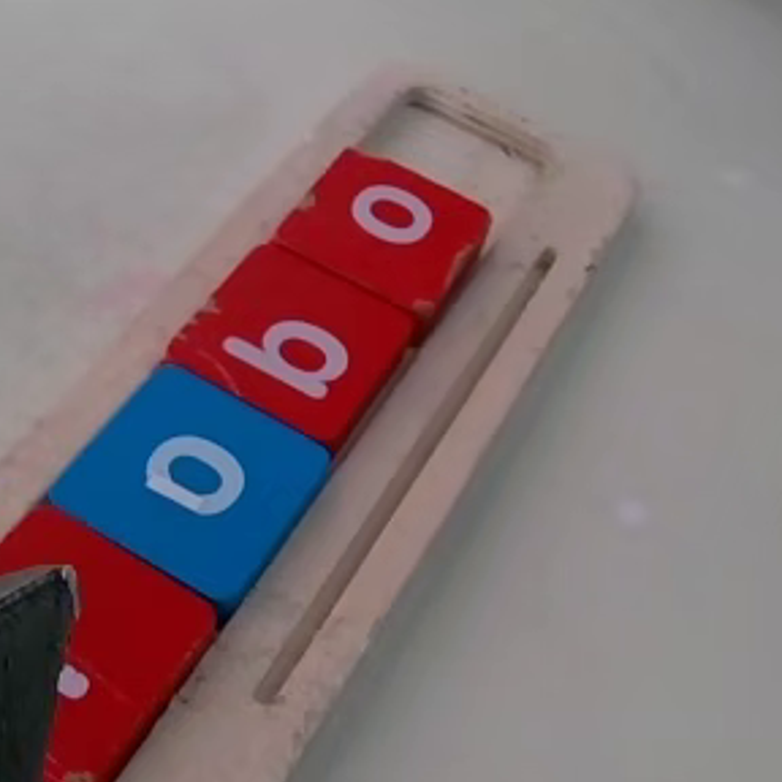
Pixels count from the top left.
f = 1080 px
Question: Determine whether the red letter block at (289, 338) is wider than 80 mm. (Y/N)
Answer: N

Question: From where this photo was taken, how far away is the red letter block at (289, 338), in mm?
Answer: 174 mm

